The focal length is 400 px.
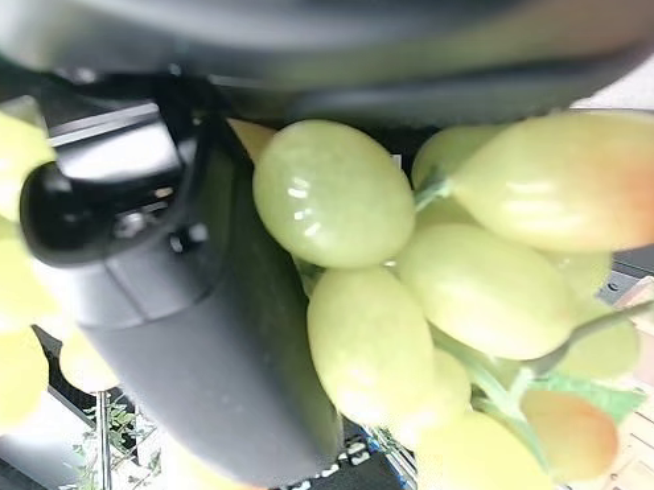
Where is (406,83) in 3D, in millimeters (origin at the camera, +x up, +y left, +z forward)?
(24, -12, 63)

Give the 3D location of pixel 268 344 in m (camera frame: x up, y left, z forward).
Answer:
(-0.018, 0.010, 0.069)

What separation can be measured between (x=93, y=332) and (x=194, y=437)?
2.9cm

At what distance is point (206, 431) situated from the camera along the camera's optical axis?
0.235ft

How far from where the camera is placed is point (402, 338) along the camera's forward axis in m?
0.072

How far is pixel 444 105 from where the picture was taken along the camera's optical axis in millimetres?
68

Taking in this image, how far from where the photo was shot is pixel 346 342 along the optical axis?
7.1cm

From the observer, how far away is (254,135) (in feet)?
0.244

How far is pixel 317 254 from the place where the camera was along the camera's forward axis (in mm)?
67

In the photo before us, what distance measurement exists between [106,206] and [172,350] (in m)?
0.024

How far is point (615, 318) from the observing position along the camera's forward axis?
0.295 feet

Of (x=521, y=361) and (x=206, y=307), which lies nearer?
(x=206, y=307)

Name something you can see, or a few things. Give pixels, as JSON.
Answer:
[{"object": "grapes", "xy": [422, 266]}]

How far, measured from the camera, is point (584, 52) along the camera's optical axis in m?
0.060

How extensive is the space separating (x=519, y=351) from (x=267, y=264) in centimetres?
5.1

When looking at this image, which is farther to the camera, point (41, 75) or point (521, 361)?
point (521, 361)
